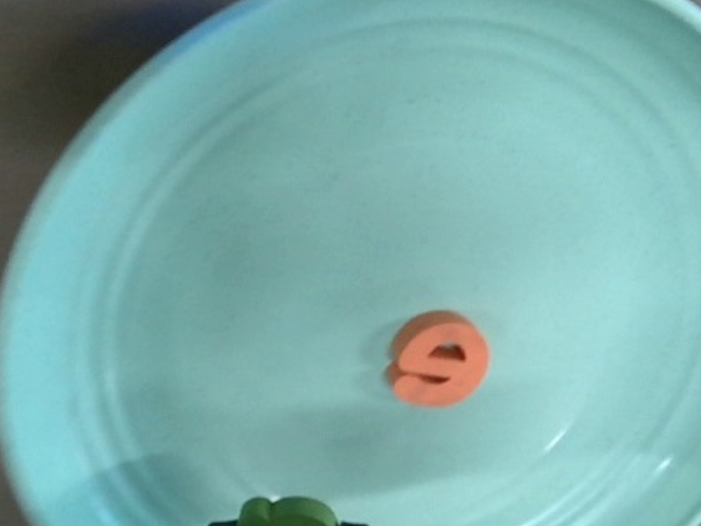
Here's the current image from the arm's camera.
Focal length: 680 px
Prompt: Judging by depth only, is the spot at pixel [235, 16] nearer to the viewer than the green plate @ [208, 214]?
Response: Yes.

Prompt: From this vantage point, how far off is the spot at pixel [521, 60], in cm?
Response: Estimated at 15.4 centimeters.

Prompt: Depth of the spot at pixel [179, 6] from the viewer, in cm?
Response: Looks like 14.3 centimeters.

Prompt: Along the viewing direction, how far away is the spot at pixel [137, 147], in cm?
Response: Close to 13.3 centimeters.

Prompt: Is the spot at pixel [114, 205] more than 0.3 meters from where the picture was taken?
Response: No.

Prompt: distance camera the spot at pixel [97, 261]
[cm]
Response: The spot at pixel [97, 261] sits about 14.3 centimeters away.

